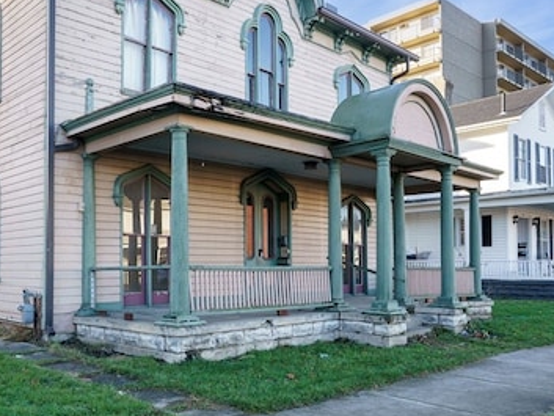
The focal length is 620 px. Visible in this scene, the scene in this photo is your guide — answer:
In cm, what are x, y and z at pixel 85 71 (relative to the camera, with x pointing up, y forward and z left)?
(230, 992, 321)

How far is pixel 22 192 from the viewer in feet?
33.3

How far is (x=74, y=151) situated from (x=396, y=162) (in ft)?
20.9

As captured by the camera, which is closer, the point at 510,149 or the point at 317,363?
the point at 317,363

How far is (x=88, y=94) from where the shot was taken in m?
9.94

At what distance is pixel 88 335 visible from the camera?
932 cm

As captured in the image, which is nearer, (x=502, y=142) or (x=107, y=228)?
(x=107, y=228)

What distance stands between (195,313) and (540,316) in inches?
420

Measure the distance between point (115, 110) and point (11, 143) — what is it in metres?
3.23

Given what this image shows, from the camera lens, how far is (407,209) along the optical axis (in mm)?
25842

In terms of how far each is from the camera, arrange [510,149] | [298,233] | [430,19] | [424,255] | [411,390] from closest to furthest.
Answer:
1. [411,390]
2. [298,233]
3. [424,255]
4. [510,149]
5. [430,19]

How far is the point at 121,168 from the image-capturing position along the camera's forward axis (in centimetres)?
1035

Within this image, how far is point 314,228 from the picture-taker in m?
14.9

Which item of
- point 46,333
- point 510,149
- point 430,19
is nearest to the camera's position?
point 46,333

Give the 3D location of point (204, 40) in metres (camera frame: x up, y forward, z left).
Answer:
(3.37, 12.08, 1.44)

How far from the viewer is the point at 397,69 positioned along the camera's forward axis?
60.0 ft

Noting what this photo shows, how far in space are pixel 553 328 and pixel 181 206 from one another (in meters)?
9.02

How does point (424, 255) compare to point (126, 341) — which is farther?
point (424, 255)

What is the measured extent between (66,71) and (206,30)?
137 inches

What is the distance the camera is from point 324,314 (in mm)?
10649

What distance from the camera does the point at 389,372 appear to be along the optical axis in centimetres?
820

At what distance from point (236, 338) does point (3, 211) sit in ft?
16.9

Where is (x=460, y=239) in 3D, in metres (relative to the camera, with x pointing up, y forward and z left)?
(-1.19, 25.84, -7.18)
